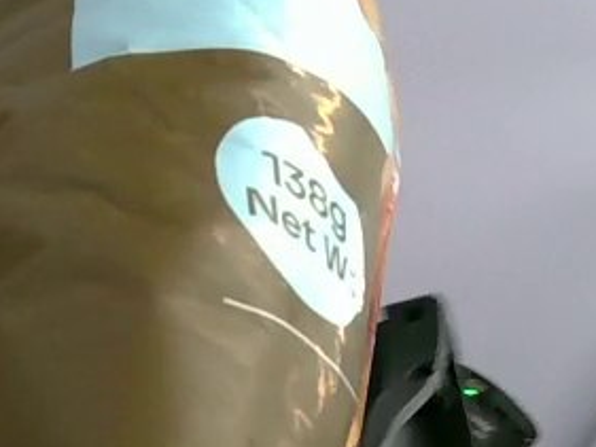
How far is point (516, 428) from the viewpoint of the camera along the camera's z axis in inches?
14.19

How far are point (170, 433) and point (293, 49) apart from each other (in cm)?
5.1

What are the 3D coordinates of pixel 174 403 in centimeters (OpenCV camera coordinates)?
(-1.2, 1.7, 7.6)

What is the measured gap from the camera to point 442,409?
262 millimetres

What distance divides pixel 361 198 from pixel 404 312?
199mm

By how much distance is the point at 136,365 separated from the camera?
0.077 meters

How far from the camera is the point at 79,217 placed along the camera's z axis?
86mm

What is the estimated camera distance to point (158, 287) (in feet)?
0.267

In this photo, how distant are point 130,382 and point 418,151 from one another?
2.208 ft

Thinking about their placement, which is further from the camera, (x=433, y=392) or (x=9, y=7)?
(x=433, y=392)

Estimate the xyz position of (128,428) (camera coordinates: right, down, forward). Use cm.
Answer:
(-1.6, 1.9, 7.4)

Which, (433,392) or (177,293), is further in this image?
(433,392)

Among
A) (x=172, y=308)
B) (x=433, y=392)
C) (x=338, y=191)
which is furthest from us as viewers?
(x=433, y=392)

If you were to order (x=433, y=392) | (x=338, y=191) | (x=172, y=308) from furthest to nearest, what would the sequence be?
(x=433, y=392) → (x=338, y=191) → (x=172, y=308)

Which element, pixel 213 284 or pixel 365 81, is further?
pixel 365 81

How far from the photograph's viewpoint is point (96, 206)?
3.40 inches

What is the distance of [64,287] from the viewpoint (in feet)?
0.270

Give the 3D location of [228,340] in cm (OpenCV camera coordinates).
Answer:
(-0.7, 1.2, 8.2)

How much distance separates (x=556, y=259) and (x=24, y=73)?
0.713 m

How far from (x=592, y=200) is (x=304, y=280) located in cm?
71.9

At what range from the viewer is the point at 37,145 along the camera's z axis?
92 mm

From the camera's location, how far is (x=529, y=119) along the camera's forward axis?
0.751 meters
